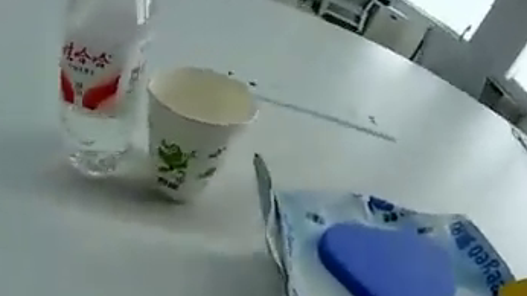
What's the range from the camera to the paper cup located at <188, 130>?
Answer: ~18 centimeters
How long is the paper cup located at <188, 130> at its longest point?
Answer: ~9 centimeters
